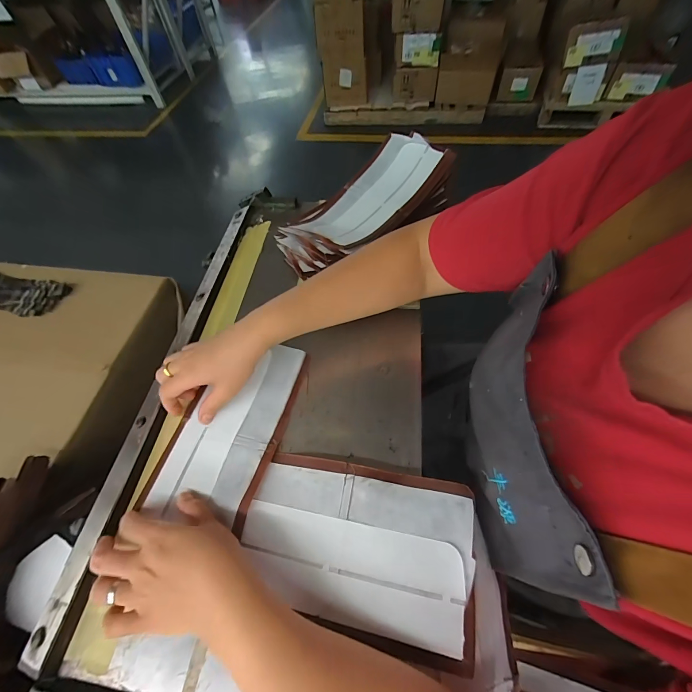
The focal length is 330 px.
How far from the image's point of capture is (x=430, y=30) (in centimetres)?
173.6

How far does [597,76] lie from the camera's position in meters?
1.75

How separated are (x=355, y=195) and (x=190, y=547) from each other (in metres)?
0.45

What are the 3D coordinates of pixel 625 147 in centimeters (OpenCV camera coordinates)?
(15.6, -11.1, 18.3)

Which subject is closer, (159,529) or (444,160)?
(159,529)

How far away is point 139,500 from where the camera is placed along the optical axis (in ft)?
1.06

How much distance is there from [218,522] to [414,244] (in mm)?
323

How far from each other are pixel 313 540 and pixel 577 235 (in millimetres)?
305

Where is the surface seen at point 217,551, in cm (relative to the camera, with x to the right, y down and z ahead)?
(-10.1, 16.1, 25.8)

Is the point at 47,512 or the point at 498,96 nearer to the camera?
the point at 47,512

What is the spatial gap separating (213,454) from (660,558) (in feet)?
1.12

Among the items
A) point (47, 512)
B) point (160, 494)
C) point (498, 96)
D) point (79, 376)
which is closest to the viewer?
point (160, 494)

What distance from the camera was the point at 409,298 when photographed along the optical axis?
0.37 m

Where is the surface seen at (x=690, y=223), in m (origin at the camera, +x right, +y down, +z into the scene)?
(0.177, -0.063, 0.169)

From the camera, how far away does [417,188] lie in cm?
45.8

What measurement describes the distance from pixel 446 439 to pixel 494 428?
18.9 centimetres

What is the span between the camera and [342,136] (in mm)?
2486

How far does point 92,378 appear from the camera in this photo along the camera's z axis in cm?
57.7

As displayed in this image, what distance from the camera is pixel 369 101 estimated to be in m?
2.27

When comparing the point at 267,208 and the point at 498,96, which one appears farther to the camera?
the point at 498,96

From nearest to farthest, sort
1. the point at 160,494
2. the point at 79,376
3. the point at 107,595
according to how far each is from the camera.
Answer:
the point at 107,595, the point at 160,494, the point at 79,376

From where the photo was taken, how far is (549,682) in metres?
0.31

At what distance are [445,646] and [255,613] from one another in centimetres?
13.9
